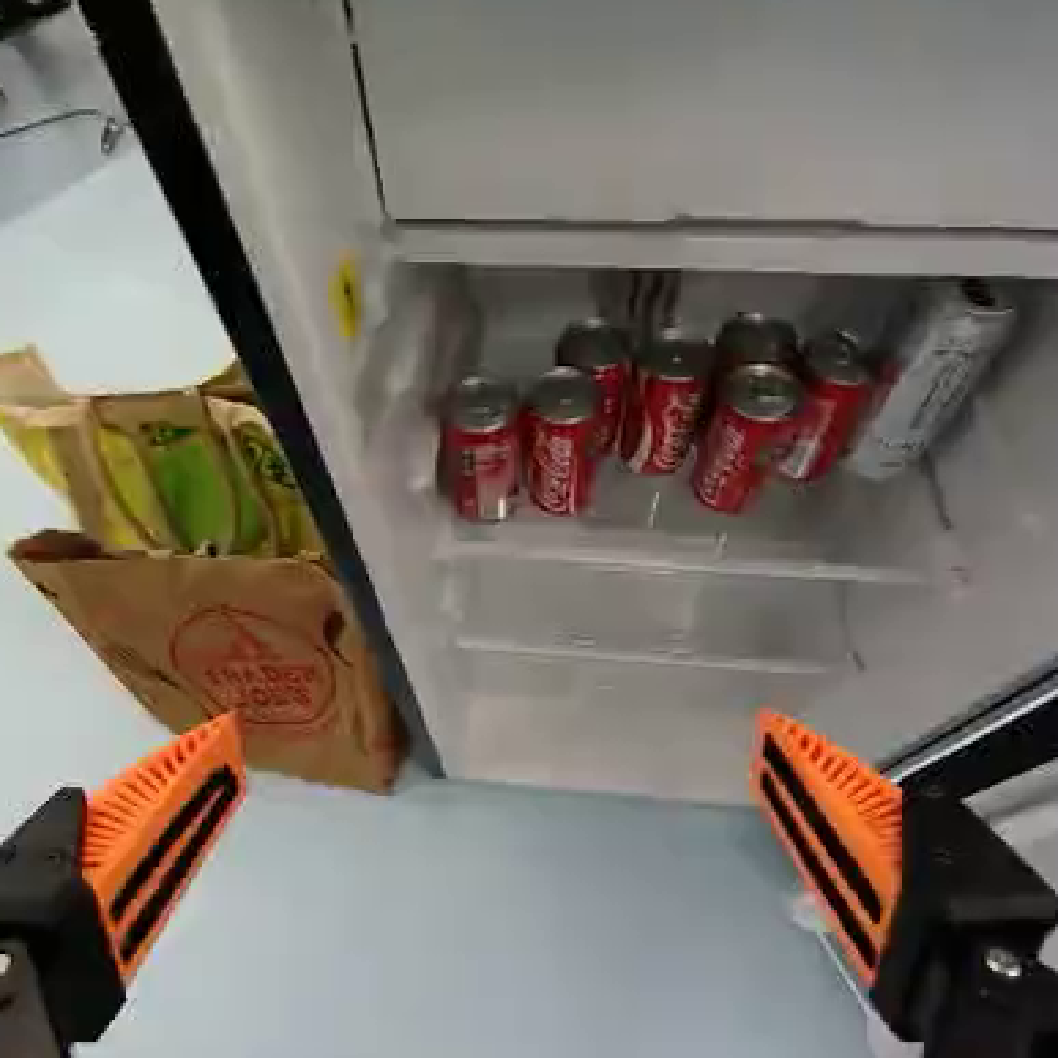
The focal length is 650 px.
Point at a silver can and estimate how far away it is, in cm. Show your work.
Pixel: (960, 326)
Edges: (890, 355), (959, 404)
Size in the image = sqrt((959 - 890)^2 + (404 - 355)^2) = 85 px
Real size: about 5.8 cm
Distance from the camera = focal length * real size / size in the image = 650 * 5.8 / 85 = 44.4 cm
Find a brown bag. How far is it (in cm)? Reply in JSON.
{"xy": [255, 635], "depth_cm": 64.3}
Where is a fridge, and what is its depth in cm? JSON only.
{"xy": [444, 129], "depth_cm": 25.6}
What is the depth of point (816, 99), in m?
0.237
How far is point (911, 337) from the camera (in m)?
0.432
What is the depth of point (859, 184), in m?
0.263
